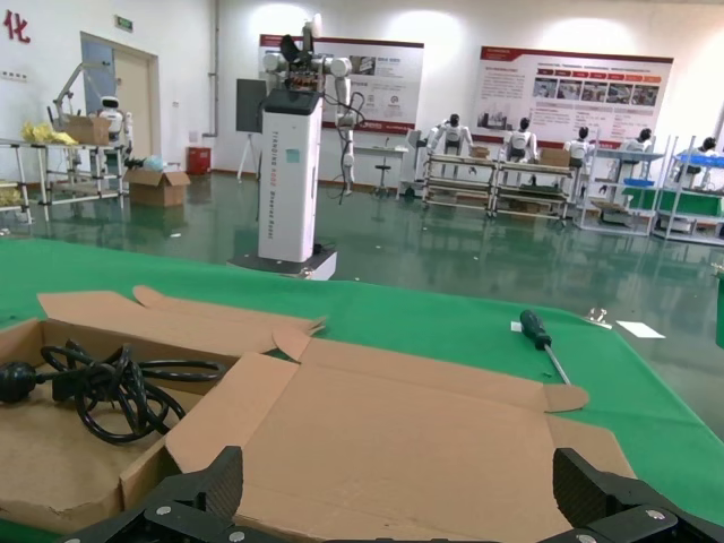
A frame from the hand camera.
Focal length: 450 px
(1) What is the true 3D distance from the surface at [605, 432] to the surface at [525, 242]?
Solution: 4.74 m.
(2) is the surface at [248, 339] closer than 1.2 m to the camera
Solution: Yes.
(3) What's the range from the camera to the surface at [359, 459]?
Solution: 0.31 m.
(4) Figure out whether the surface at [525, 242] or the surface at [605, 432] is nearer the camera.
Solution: The surface at [605, 432].
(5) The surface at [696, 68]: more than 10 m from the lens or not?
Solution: No.
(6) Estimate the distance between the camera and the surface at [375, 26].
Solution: 6.31 m.
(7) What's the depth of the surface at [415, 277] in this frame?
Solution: 3.45 m.
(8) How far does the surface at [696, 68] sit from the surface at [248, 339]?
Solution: 7.32 m.
